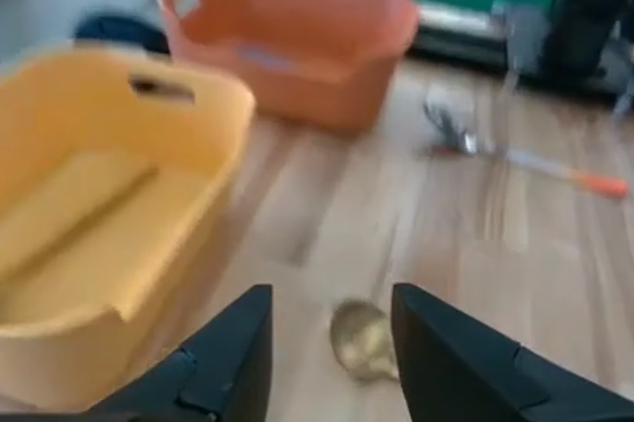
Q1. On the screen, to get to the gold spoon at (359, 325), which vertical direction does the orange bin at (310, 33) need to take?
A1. down

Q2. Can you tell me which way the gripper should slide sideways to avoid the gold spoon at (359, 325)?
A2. left

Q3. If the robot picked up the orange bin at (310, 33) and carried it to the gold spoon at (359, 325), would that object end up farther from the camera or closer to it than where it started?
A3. closer

